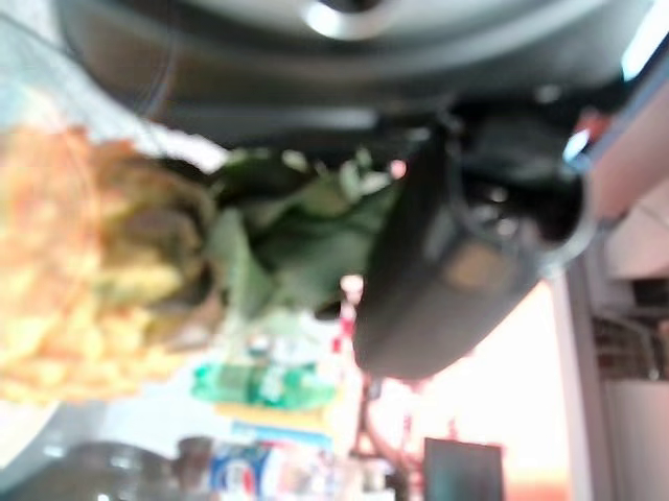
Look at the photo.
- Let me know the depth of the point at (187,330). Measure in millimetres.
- roughly 101 millimetres
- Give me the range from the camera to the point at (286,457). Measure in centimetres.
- roughly 38.4 centimetres
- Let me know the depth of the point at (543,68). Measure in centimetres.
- roughly 4.9 centimetres
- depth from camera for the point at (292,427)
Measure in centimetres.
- roughly 43.2 centimetres
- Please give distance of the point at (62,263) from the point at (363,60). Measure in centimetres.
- roughly 11.1 centimetres
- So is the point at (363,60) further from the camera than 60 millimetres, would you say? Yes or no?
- yes
